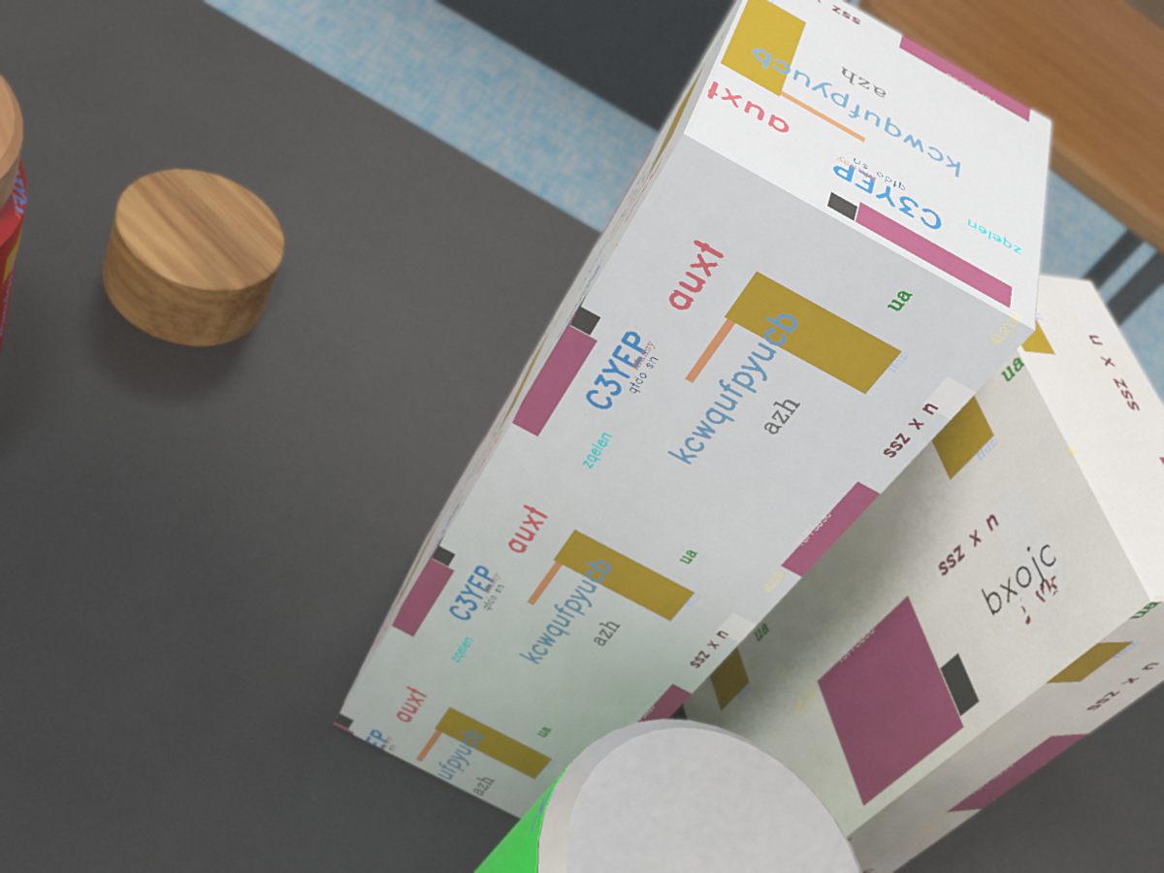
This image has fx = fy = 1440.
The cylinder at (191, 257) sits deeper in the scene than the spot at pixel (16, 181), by eleven centimetres.
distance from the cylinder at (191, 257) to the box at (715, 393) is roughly twenty-two centimetres
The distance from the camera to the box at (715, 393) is twenty-seven centimetres.
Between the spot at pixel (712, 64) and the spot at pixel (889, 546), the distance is fifteen centimetres.
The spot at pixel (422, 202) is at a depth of fifty-four centimetres.
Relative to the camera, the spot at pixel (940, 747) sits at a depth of thirty-four centimetres.
